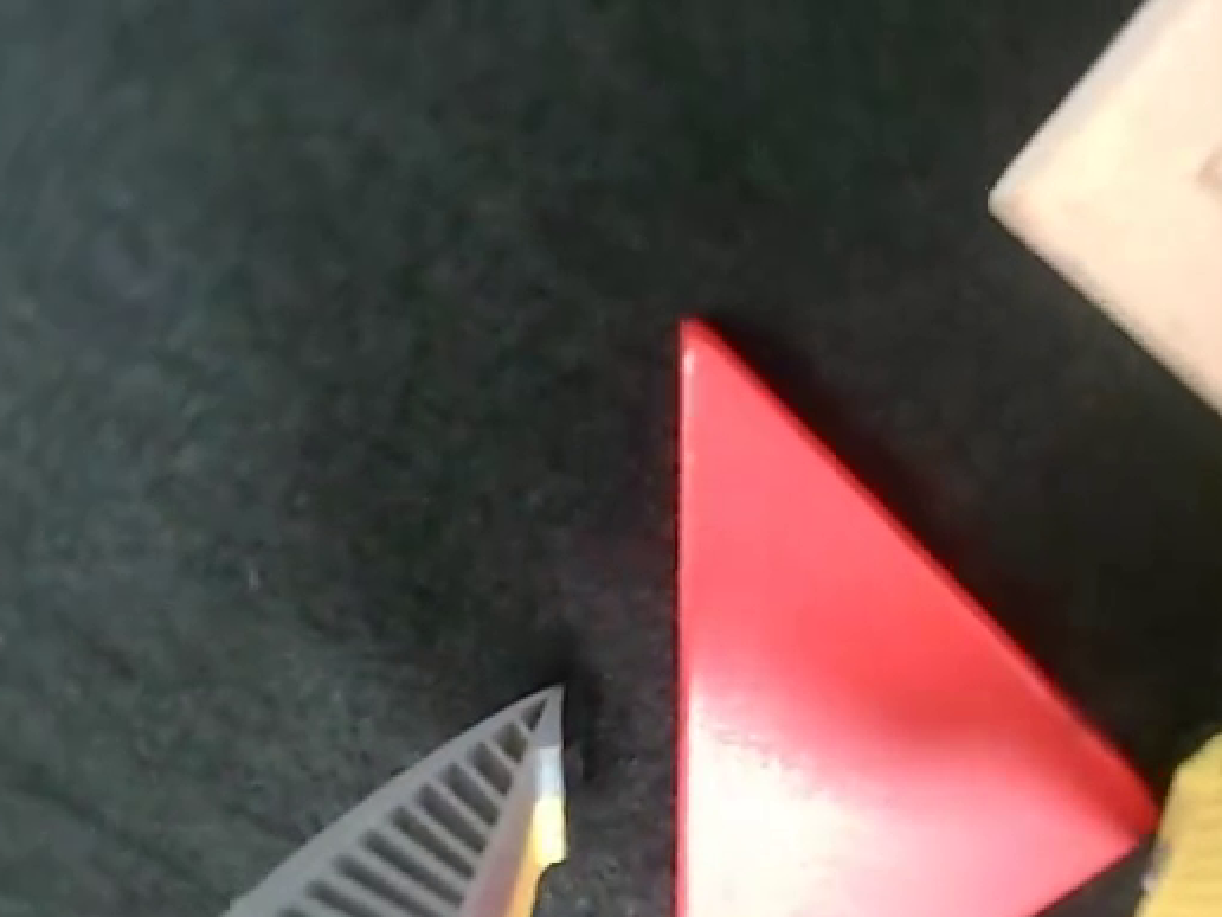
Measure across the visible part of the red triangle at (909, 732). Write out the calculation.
Real size ≈ 3.9 cm
Endpoints: (678, 729), (1097, 735)
Size in the image = √((1097 − 678)² + (735 − 729)²) = 419 px
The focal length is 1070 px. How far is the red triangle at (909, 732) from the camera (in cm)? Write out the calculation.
Depth = focal length × real size / size in the image = 1070 × 3.9 / 419 = 10.0 cm
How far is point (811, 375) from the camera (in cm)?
9.1
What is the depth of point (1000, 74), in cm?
8.1
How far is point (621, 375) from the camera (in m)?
0.092
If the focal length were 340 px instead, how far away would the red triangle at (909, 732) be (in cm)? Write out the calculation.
Depth = focal length × real size / size in the image = 340 × 3.9 / 419 = 3.2 cm
